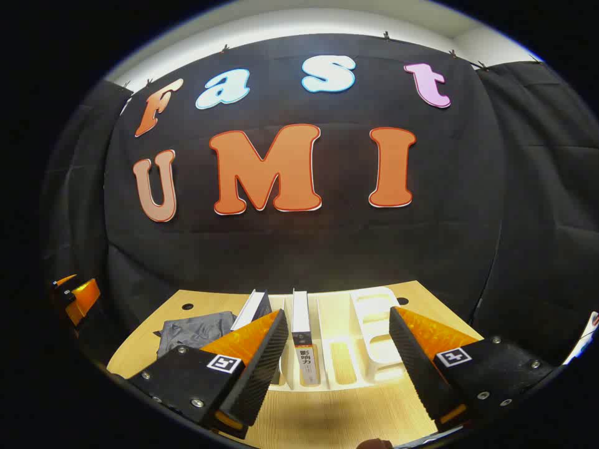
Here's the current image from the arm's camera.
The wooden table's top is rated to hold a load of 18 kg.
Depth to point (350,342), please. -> That's 46.9 cm.
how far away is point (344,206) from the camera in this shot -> Estimated at 70.9 cm.
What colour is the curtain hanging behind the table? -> The curtain is black.
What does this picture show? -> A gripper with two fingers reaches toward a wooden table holding a pale rack with upright book-like items, in front of a black curtain decorated with large letters.
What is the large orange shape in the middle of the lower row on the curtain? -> It is a letter M.
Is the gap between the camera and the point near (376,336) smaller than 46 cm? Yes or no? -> Yes
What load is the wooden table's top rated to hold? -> 18 kg
